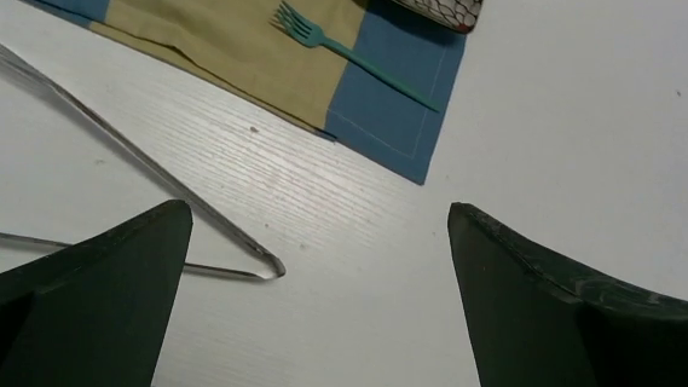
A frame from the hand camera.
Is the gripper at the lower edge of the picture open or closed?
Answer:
It is open
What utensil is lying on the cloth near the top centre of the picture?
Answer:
A teal fork
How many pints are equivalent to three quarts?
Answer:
Six pints
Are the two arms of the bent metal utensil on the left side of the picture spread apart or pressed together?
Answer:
The two arms of the metal utensil are spread apart.
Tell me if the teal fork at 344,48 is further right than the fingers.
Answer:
Yes
